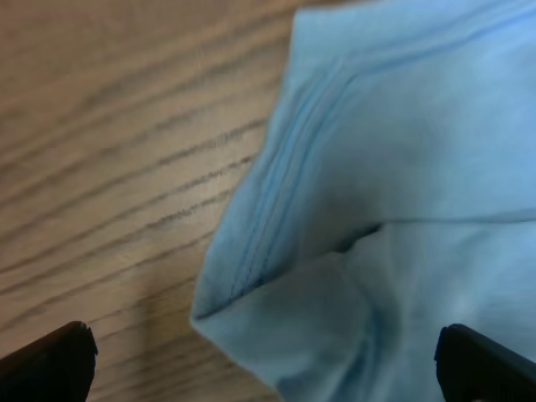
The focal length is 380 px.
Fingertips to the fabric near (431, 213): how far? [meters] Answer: 0.074
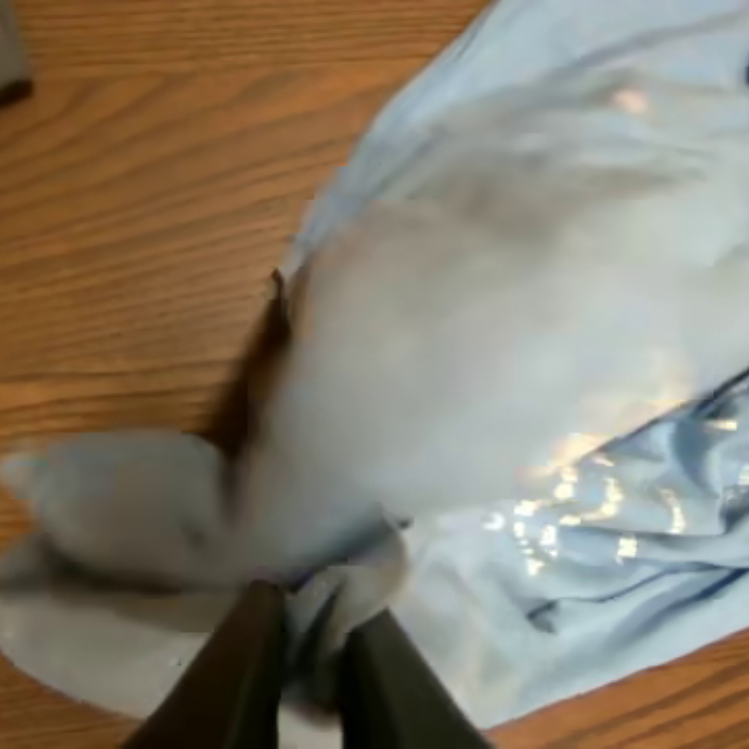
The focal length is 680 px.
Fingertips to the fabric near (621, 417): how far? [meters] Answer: 0.216
